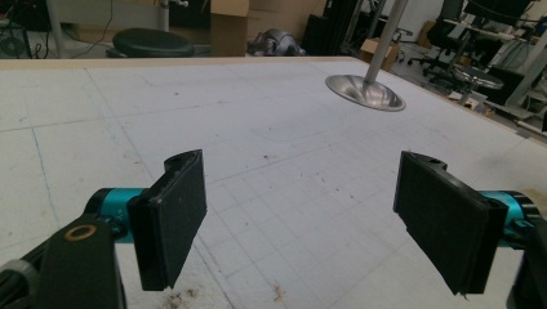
Prompt: The spot at x=232, y=219 is less than 39 cm from camera, true?
Response: yes

Prompt: Tell me if the spot at x=314, y=14 is beyond 100 cm from the camera.
Response: yes

Prompt: I'm trying to tell which is farther from the camera, the spot at x=3, y=110 or the spot at x=454, y=168.
Response: the spot at x=454, y=168

